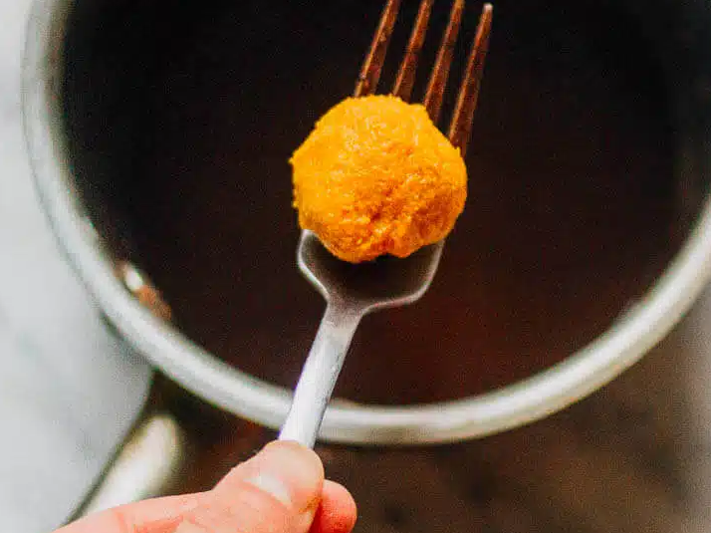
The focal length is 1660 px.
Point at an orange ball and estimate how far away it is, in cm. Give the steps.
Position in the image: (377, 178)
Edge pixels: (294, 174), (467, 184)
Size in pixels = sqrt((467 - 294)**2 + (184 - 174)**2) = 173 px
Physical size ~ 2.7 cm
Distance = focal length * physical size / size in pixels = 1660 * 2.7 / 173 = 25.9 cm
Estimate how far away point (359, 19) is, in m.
0.30
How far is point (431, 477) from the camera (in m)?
0.29
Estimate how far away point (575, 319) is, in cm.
28.8
